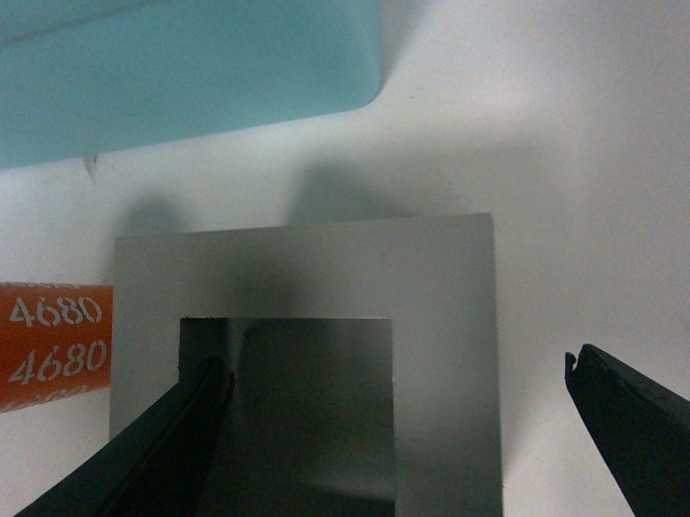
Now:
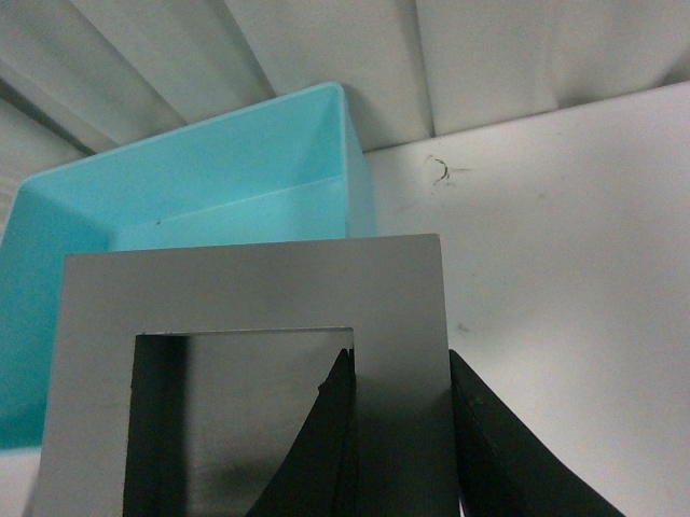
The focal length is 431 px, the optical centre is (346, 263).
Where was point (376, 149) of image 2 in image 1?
out of view
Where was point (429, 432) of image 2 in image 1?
moved
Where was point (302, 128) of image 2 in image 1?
out of view
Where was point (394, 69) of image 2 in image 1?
out of view
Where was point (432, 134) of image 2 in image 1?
out of view
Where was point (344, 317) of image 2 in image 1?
moved
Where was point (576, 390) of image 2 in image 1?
out of view
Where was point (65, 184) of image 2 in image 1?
out of view
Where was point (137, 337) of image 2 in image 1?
on the gripper
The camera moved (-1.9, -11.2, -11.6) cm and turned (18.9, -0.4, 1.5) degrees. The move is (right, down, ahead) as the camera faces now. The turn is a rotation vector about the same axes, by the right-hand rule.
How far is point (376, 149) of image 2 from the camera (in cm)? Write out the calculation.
In image 1: out of view, so can't triangulate
Depth ~ 40.6 cm
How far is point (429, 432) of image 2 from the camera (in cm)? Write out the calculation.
In image 1: it moved, so can't triangulate
Depth ~ 8.5 cm
